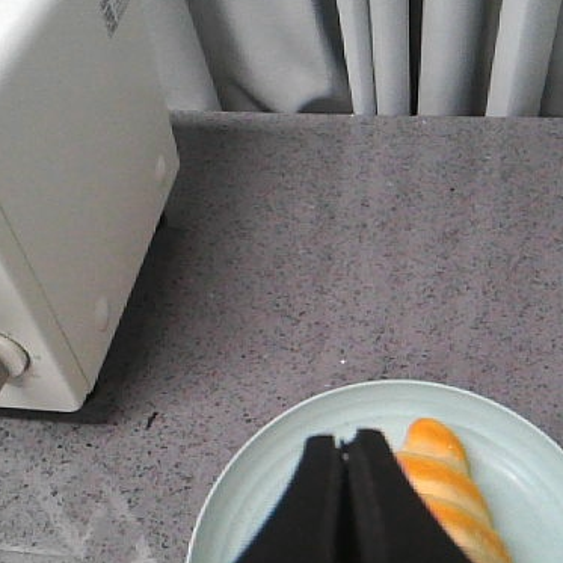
> Along the tool's pointing axis, how far past the tip is the pale green plate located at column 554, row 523, in cm? No need to be exact.
20
> What's the left-right and up-down distance between where the gripper is pointing and the pale green plate, in cm? No need to be exact. Count right and down as positive.
(10, 16)
